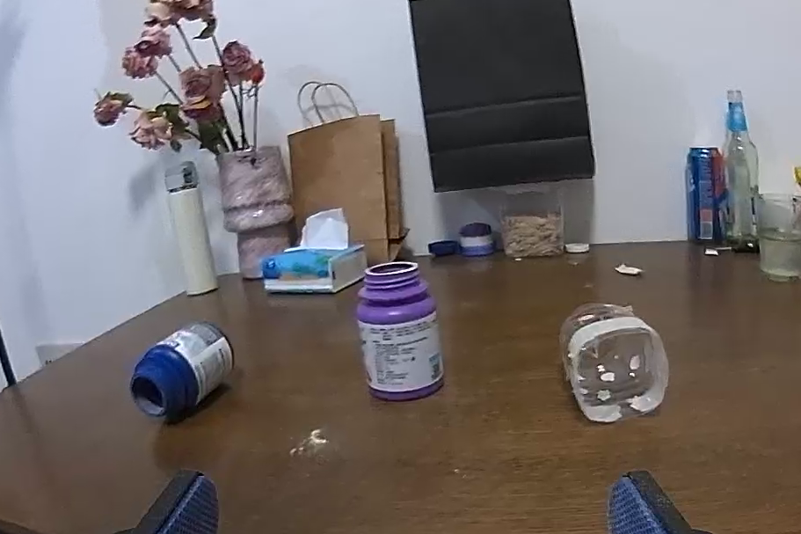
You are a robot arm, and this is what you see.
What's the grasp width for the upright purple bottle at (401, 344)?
60 millimetres
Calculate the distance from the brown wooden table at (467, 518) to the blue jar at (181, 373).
266 millimetres
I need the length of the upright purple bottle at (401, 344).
106 millimetres
